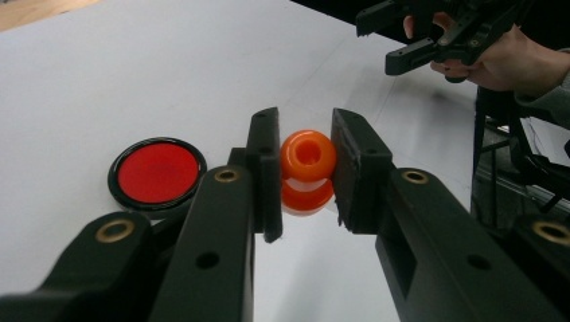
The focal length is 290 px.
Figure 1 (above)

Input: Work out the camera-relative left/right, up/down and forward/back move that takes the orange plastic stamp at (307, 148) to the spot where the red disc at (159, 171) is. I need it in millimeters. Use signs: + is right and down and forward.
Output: (-101, 12, 110)
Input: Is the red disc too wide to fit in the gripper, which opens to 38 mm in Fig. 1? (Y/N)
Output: Y
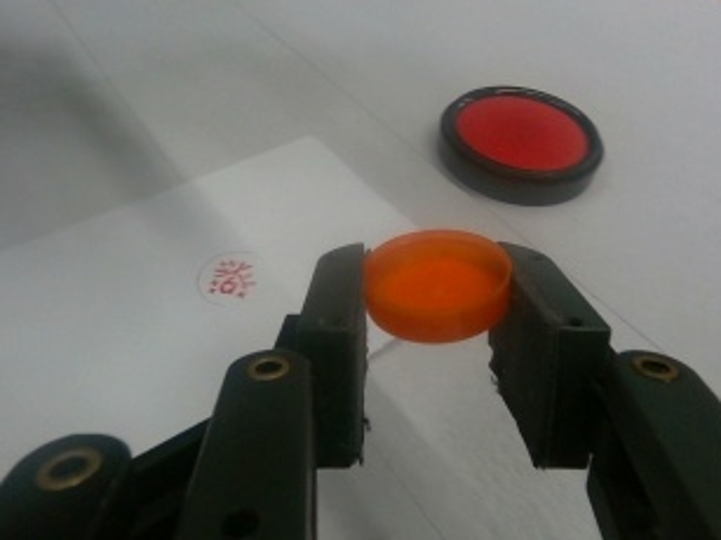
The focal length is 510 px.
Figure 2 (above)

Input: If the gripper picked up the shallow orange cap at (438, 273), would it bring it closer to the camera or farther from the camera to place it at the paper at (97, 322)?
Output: farther
